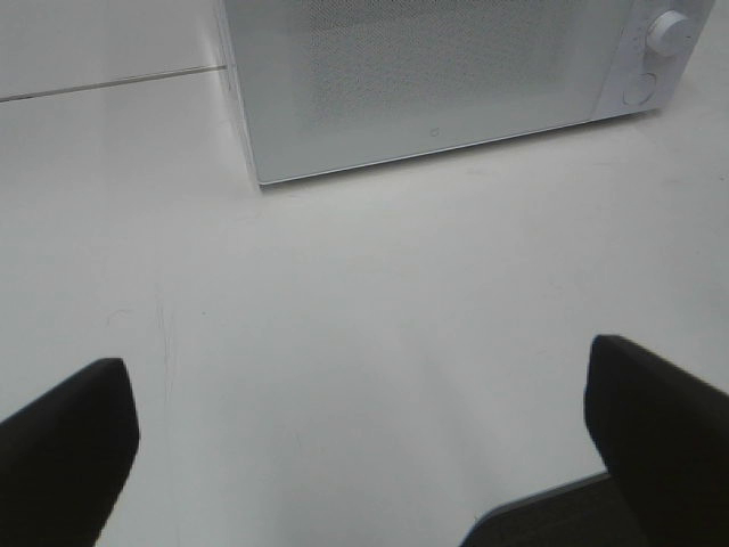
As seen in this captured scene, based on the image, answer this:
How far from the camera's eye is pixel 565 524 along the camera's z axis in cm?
34.1

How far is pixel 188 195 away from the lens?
538 millimetres

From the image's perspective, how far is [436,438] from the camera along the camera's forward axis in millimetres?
378

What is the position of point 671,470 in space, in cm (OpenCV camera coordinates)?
(5.1, 3.7, 9.4)

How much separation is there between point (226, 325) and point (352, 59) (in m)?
0.23

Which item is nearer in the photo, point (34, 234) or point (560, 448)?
point (560, 448)

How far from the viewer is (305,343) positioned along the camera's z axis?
1.400 ft

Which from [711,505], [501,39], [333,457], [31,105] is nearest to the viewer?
[711,505]

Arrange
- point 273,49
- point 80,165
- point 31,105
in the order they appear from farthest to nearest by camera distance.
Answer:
1. point 31,105
2. point 80,165
3. point 273,49

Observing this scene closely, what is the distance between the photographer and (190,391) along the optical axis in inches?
15.78

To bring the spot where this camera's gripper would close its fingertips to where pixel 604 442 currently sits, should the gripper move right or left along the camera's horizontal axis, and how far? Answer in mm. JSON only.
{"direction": "right", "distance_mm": 49}

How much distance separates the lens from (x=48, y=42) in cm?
73.2

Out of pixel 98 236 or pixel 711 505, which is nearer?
pixel 711 505

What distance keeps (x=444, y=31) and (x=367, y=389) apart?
291 mm

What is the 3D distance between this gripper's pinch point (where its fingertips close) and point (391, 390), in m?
0.29

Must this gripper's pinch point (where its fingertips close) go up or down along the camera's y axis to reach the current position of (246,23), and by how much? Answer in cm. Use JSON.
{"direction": "up", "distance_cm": 19.2}

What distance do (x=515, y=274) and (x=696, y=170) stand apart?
0.24 meters

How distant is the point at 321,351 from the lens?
0.42m

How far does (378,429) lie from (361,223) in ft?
0.64

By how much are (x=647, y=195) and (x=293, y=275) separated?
34.2cm

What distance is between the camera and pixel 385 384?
40.3 centimetres

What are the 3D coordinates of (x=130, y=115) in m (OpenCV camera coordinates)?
(-0.256, -0.147, 0.625)

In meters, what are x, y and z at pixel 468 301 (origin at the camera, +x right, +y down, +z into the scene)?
(0.086, 0.043, 0.454)

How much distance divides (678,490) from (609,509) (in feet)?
0.98

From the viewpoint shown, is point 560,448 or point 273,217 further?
point 273,217

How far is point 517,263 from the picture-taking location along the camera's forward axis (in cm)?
48.0

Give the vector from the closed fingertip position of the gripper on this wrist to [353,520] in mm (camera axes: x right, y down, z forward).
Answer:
(-5, 133, 222)
